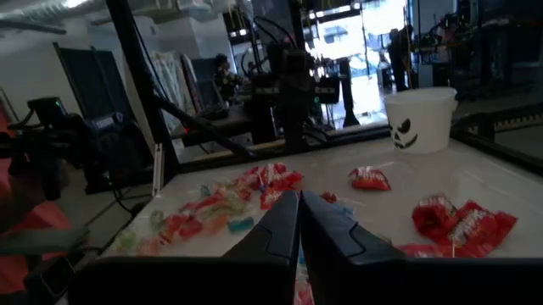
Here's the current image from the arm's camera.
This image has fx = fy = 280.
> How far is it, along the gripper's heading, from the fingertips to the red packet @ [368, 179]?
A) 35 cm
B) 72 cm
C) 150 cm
A) 35 cm
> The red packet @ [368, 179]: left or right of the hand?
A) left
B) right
B) right
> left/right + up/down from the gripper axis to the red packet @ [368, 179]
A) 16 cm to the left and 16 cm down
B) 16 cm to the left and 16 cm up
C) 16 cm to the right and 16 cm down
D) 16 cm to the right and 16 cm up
C) 16 cm to the right and 16 cm down
